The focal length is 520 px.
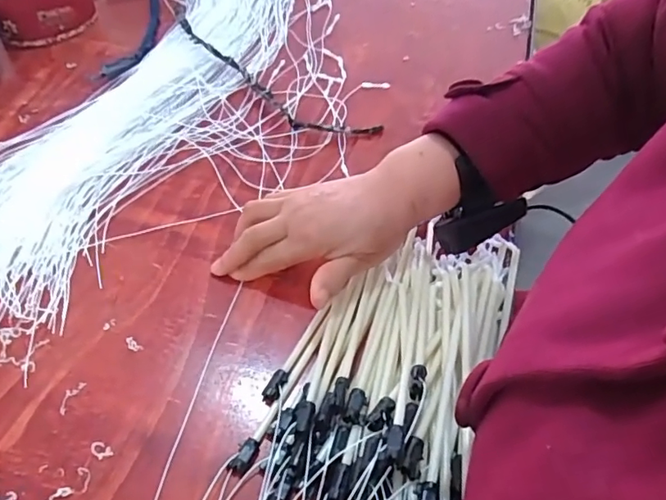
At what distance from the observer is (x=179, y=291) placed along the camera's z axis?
1.376 ft

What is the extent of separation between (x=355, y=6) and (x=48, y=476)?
2.162 feet

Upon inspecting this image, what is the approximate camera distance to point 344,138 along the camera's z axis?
0.553 meters

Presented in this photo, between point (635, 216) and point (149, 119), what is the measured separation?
44.1 centimetres

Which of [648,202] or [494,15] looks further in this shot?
[494,15]

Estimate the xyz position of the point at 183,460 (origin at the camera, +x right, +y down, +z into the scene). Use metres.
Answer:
(-0.102, 0.143, 0.332)

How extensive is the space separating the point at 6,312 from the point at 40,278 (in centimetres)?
3.8

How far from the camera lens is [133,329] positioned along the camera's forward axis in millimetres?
392

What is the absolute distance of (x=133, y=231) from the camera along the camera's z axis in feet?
1.483

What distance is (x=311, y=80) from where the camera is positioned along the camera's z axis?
61.1cm

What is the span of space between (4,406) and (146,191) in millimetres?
227

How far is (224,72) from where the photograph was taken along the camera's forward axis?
0.596 m

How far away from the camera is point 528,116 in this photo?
39.2 centimetres

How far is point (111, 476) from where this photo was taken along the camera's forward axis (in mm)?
320

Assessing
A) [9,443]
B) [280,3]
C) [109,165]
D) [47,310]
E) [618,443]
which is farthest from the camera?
[280,3]

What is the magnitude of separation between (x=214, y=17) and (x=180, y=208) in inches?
11.37

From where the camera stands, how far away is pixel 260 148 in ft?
1.756

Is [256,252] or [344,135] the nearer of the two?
[256,252]

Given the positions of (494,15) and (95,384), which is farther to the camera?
(494,15)

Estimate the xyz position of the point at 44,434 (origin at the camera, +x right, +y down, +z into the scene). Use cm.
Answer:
(-20.1, 12.8, 33.2)

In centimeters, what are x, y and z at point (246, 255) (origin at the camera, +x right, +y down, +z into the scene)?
(-7.2, 0.5, 41.7)

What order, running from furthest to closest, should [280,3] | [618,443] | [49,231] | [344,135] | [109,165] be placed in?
[280,3] → [344,135] → [109,165] → [49,231] → [618,443]

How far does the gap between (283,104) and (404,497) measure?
16.43 inches
